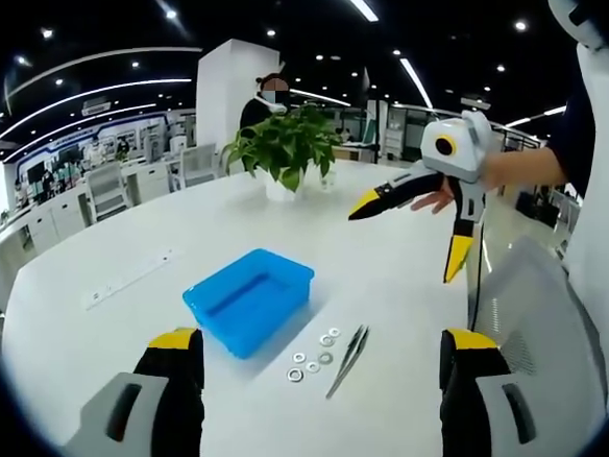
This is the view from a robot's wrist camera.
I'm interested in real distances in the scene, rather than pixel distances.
**Question:** Quick check: how far is the point at (198, 153) from the point at (419, 367)?
**Answer:** roughly 2873 millimetres

**Question:** Looking at this photo, what's the depth of the point at (198, 153)?
**Answer:** roughly 2415 millimetres

**Question:** Tell me how far into the scene the point at (344, 117) sits, measured from the camera.
**Answer:** roughly 5417 millimetres

**Question:** i need the depth for the washers at (313, 366)
**Answer:** roughly 229 millimetres

**Question:** how far between the washers at (313, 366) and the point at (344, 117)
**Answer:** roughly 6192 millimetres

